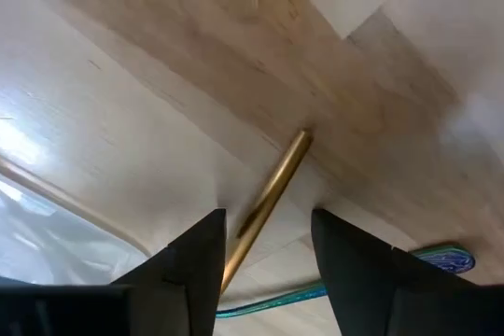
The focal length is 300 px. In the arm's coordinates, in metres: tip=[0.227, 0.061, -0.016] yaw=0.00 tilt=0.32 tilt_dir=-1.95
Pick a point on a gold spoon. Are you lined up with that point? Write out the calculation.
Gold spoon: at (273, 202)
Spot straight below the gripper: (273, 223)
Offset right in the image ≈ 0.000 m
Offset up in the image ≈ 0.014 m
Image right, in the arm's axes = (cos(yaw), sin(yaw)) = (cos(0.00), sin(0.00)) = (1.000, 0.000)
Image up, in the arm's axes = (-sin(yaw), cos(yaw)) = (0.000, 1.000)
Move = offset right × image right + offset up × image up = 0.000 × (1.000, 0.000) + 0.014 × (0.000, 1.000) = (0.000, 0.014) m
Goal = tip + move = (0.227, 0.061) + (0.000, 0.014) = (0.227, 0.075) m
Distance to move = √(0.000² + 0.014²) = 0.014 m
Lined up (within 0.02 m)? 0.014 < 0.02, so yes
